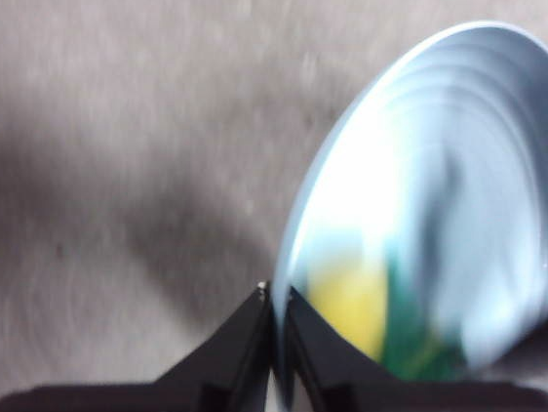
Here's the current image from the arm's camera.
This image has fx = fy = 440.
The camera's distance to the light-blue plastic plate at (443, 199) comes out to 19 cm.
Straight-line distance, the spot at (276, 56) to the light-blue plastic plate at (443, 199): 18 cm.
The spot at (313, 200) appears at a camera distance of 15 cm.
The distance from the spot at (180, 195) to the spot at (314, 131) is 11 cm.
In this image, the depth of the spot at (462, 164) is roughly 19 cm.
